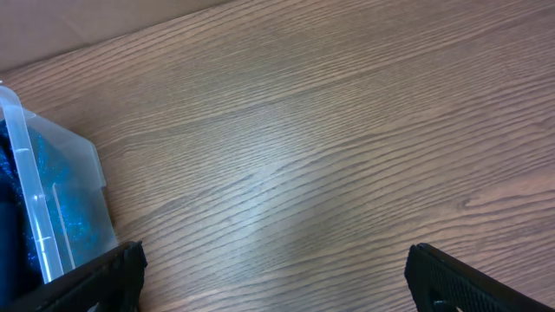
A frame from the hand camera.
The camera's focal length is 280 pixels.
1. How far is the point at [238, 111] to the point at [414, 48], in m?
0.262
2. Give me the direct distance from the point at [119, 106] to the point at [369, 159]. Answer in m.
0.349
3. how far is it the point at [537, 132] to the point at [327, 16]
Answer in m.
0.322
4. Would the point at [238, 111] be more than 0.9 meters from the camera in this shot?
no
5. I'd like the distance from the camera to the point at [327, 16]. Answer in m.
0.406
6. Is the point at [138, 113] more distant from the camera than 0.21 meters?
yes
